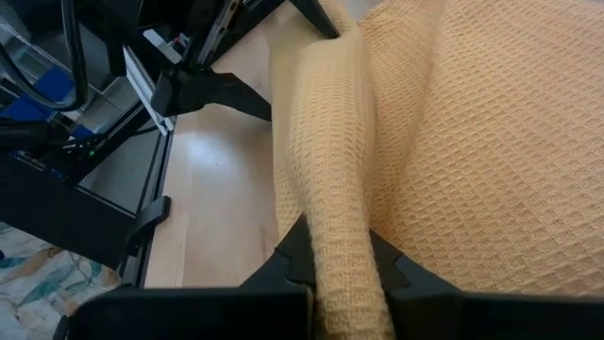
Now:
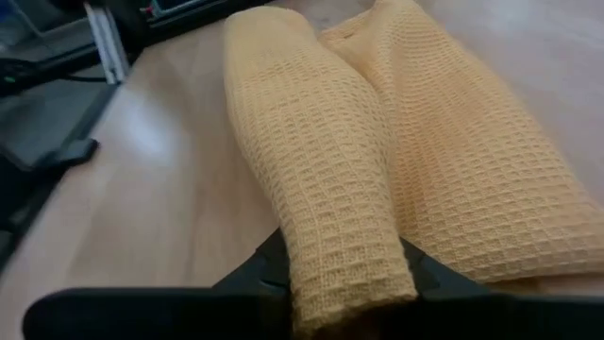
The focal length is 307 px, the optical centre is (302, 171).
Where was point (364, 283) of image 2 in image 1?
moved
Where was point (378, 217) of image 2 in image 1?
moved
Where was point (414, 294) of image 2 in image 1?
on the gripper
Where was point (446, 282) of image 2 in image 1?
on the gripper
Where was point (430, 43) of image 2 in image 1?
out of view
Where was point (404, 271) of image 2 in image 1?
on the gripper
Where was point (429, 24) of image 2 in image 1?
out of view
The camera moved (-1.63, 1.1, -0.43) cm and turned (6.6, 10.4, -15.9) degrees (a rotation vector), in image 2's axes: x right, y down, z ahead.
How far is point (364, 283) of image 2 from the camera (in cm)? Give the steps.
Match in image 1: it moved, so can't triangulate
Depth: about 6.5 cm
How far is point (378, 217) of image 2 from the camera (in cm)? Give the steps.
Match in image 1: it moved, so can't triangulate
Depth: about 7.7 cm
